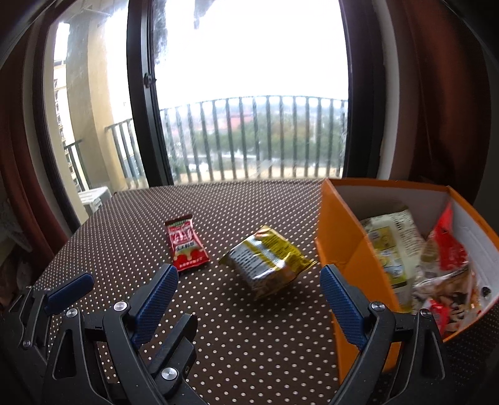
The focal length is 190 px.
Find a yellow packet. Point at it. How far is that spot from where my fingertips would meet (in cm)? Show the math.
Where the fingertips would meet: pixel (250, 271), depth ~ 12.9 cm
Yellow packet: pixel (269, 262), depth ~ 22.3 cm
Forward = object depth - fingertip depth = 22.3 - 12.9 = 9.4 cm
Right of the fingertips ~ 2.3 cm
Down from the fingertips ~ 1.5 cm
Total distance = sqrt(forward**2 + right**2 + down**2) = sqrt(9.4**2 + 2.3**2 + 1.5**2) = 9.8 cm
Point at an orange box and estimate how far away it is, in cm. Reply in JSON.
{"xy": [359, 204], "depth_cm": 25.1}
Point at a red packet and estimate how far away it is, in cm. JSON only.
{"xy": [187, 250], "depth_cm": 29.6}
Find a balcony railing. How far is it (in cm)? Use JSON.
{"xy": [269, 137], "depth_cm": 67.0}
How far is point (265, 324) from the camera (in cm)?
19.3
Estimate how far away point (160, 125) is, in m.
0.60
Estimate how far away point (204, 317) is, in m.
0.20
